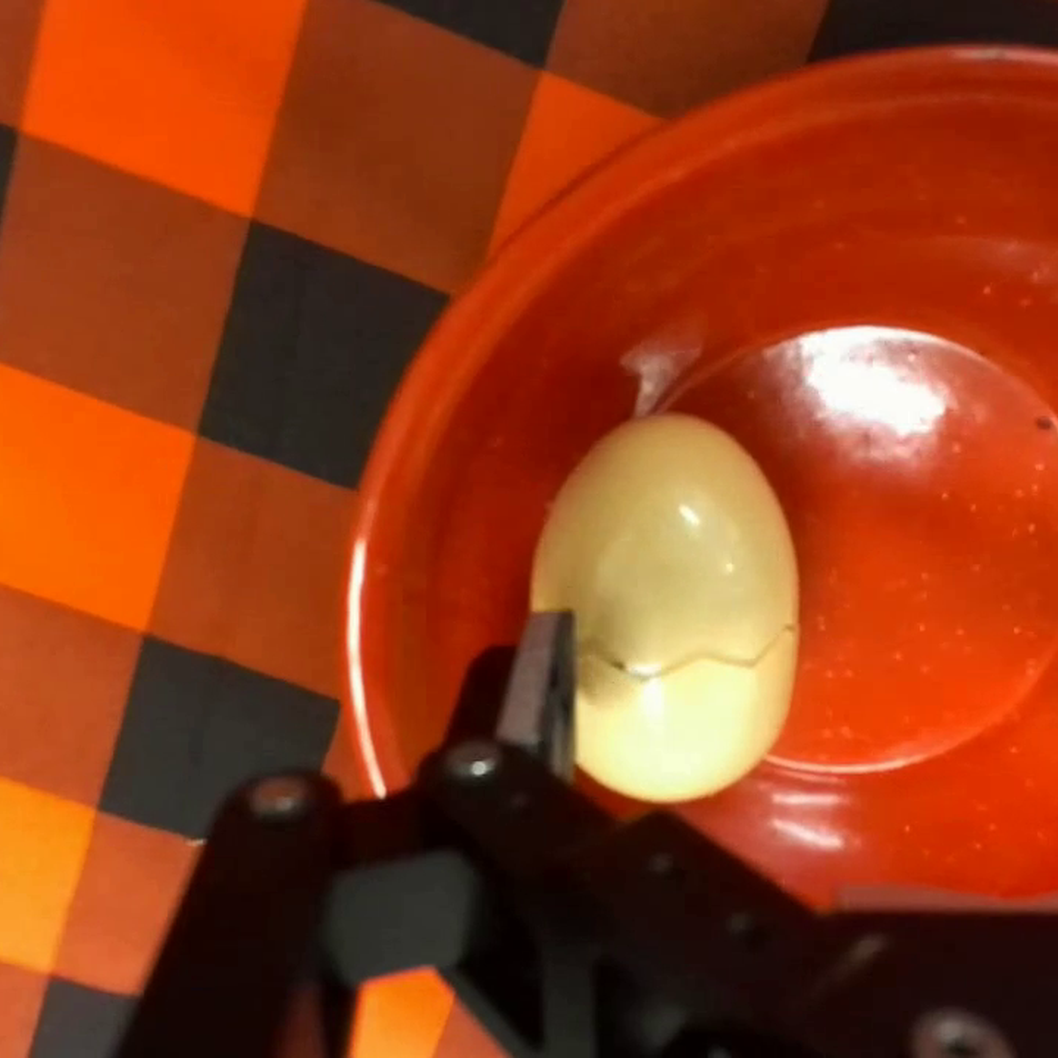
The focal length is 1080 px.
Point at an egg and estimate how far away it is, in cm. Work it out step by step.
Location: (664, 560)
Edge pixels: (620, 427), (723, 787)
Size in the image = √((723 − 620)² + (787 − 427)²) = 374 px
True size ≈ 6.1 cm
Distance from the camera = focal length × true size / size in the image = 1080 × 6.1 / 374 = 17.6 cm
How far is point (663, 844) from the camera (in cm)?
9.5
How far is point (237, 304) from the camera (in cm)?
19.7
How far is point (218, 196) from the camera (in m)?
0.191
